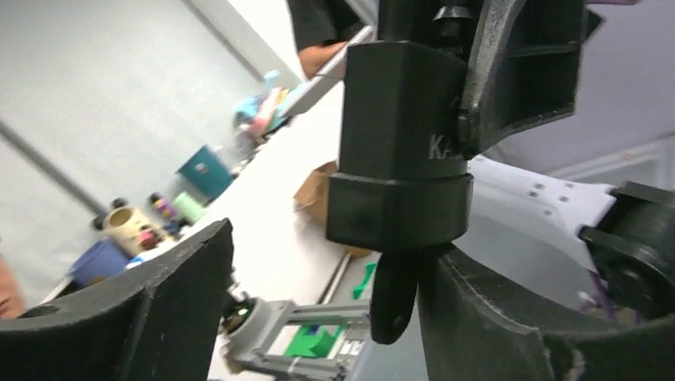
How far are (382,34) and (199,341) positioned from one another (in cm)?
9.2

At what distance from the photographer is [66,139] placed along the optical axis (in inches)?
96.75

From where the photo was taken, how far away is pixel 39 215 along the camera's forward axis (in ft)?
7.510

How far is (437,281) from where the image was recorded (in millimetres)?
108

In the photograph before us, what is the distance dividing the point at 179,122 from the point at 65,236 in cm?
97.2

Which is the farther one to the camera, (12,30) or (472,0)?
(12,30)

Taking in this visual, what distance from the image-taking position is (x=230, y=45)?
3309mm

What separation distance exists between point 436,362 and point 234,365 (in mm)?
954

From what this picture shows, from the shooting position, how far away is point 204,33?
3200 millimetres

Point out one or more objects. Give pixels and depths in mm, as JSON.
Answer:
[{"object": "key", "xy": [393, 297], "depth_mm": 119}]

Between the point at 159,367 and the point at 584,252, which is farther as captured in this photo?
the point at 584,252

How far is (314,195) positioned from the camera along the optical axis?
2.665 metres

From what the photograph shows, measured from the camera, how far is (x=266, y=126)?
3000 mm

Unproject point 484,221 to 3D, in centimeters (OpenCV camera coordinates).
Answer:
(24.8, 5.2, 74.7)

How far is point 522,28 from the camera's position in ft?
0.473

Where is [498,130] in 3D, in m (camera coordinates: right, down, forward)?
(0.046, -0.017, 0.126)

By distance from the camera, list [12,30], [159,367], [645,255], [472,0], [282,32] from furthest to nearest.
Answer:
1. [282,32]
2. [12,30]
3. [645,255]
4. [472,0]
5. [159,367]

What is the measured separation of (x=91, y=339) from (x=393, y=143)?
0.069 meters
